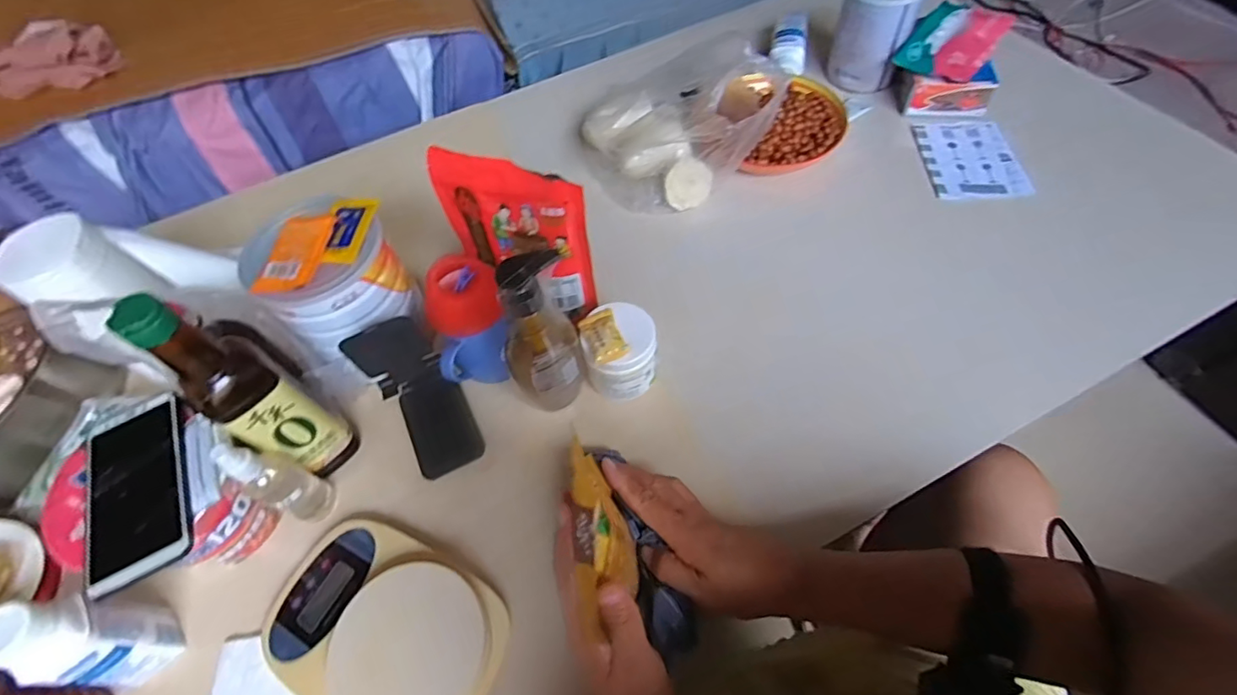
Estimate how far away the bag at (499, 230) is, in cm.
52.9
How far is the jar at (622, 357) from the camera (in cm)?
54.1
